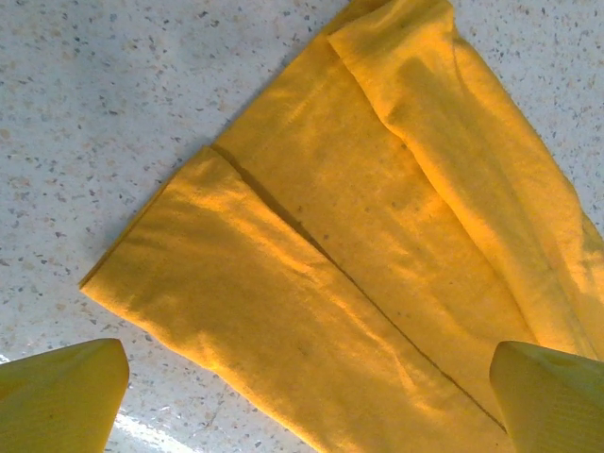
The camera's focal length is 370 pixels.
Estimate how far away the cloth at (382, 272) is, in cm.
21.2
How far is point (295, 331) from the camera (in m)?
0.20
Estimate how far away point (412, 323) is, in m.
0.22
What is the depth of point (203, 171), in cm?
17.5
